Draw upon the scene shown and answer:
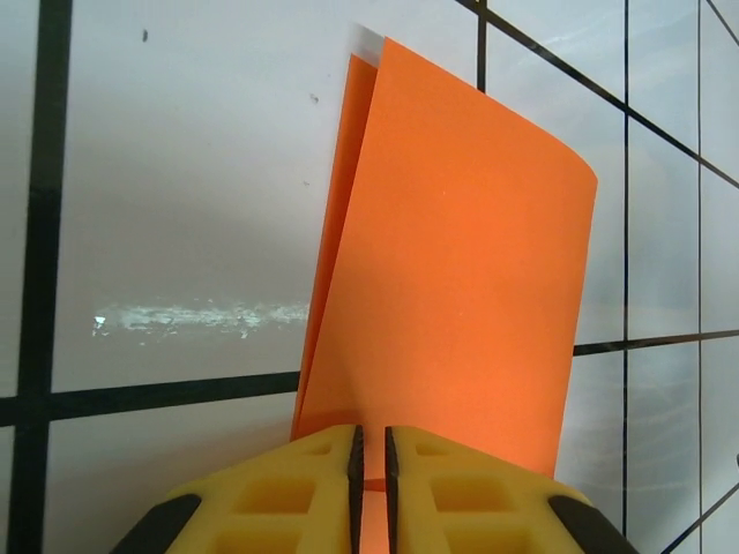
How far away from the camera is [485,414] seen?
0.13 m

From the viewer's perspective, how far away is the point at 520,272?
0.14m

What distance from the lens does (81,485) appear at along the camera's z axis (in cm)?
6.8

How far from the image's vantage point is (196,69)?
7.9 centimetres

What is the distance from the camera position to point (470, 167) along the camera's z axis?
123mm

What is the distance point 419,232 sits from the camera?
0.11m

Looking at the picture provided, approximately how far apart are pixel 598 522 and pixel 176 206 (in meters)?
0.08

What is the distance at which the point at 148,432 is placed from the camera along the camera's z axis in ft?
0.24

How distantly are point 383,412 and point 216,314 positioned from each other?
1.74 inches

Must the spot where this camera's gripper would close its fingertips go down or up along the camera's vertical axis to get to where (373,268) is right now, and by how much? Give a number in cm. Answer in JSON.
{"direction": "up", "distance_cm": 3.7}

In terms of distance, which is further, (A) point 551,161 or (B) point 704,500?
(B) point 704,500

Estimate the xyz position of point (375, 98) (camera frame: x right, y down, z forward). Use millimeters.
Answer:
(2, -41, 103)

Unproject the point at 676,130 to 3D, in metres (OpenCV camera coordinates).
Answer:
(0.158, -0.076, 0.231)

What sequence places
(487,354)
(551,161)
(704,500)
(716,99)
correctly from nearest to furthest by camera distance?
(487,354) < (551,161) < (704,500) < (716,99)

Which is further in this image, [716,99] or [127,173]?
[716,99]

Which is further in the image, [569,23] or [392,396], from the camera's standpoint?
[569,23]

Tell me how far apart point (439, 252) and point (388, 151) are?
2.8 centimetres

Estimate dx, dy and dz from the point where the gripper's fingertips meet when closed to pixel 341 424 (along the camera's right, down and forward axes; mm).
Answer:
(-7, -4, 2)

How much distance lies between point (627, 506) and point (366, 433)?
15.4 centimetres

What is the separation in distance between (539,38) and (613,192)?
0.231ft

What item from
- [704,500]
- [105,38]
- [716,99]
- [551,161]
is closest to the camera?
[105,38]

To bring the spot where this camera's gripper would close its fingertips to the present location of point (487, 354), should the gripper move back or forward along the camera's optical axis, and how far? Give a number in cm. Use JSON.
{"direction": "forward", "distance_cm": 3.4}

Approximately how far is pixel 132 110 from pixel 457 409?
98 millimetres

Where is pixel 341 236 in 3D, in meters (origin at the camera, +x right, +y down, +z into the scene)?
(-0.006, -0.009, 0.097)

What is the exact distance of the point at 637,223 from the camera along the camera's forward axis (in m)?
0.20

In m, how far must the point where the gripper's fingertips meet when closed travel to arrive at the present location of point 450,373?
0.03

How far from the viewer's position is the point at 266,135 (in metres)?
0.09
